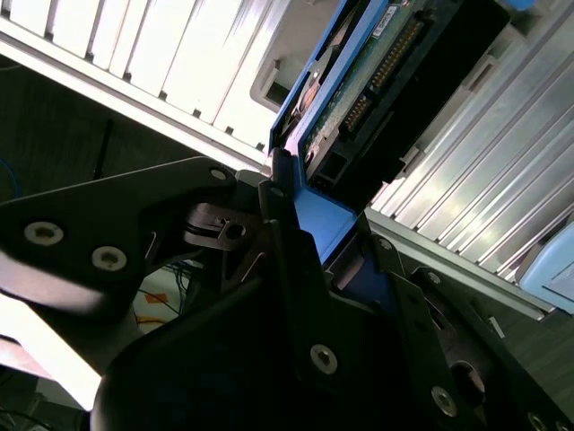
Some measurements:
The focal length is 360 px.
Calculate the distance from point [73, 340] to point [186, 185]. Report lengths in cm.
4.8
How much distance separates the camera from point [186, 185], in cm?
9.9
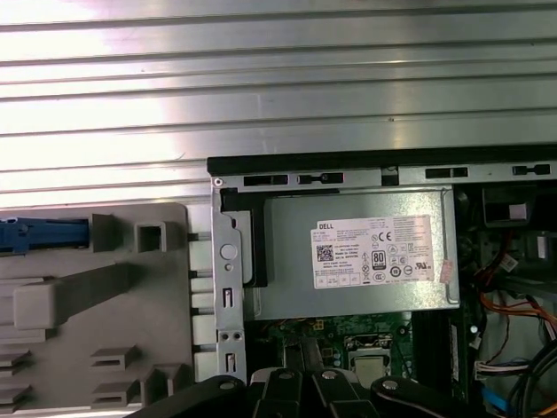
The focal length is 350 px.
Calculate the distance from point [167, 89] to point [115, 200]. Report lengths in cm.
13.3
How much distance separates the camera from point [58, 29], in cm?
38.5
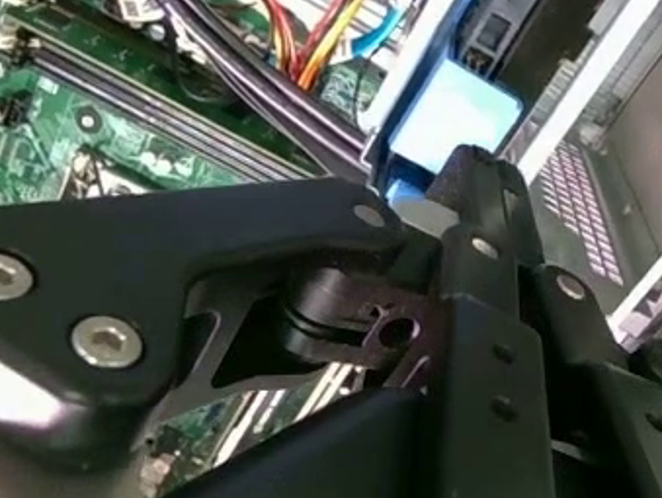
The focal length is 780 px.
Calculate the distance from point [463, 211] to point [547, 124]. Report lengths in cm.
5.9
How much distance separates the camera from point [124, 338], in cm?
7.5
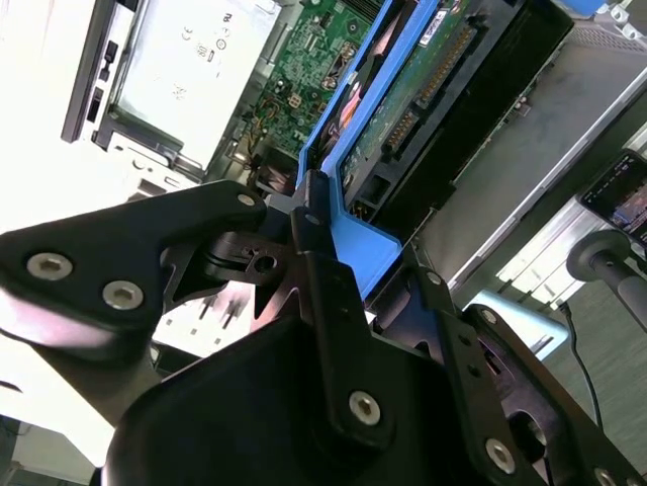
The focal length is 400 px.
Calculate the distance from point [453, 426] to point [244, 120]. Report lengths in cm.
41.0
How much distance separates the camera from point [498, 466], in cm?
6.8
